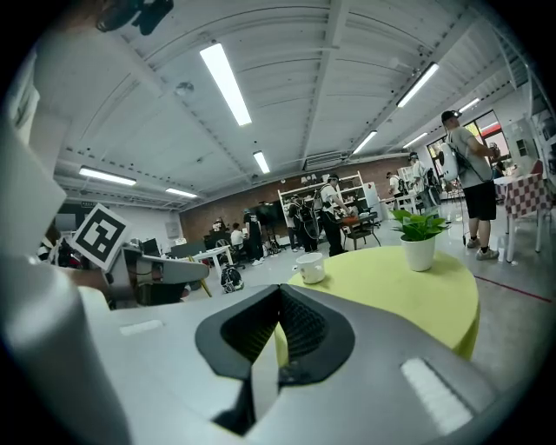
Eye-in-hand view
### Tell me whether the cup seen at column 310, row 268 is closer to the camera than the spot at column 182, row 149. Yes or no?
yes

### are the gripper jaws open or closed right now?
partly open

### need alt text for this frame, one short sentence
A wrist camera view of a gripper facing a yellow-green table in a busy workshop.

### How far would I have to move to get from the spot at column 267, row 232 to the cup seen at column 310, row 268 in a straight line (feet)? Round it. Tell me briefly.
Estimated: 14 feet.

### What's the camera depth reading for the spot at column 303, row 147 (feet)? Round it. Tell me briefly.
The depth is 11 feet.

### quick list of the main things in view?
gripper, mug, potted plant, round table, people, ceiling lights

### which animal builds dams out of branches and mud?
the beaver

